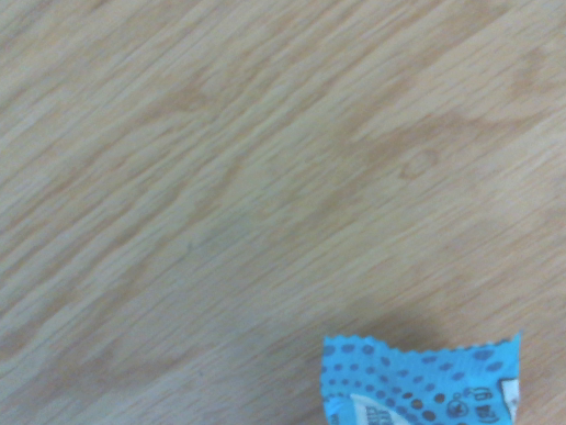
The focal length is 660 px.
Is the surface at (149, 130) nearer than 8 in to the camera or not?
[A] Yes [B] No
A
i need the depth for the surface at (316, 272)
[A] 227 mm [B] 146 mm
B
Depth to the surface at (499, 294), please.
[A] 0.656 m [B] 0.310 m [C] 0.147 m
C
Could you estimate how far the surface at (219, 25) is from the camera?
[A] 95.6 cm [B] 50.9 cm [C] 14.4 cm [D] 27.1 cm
C
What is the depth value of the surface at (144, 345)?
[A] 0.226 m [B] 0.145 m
B
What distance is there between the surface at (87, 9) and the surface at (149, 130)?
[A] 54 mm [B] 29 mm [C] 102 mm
B
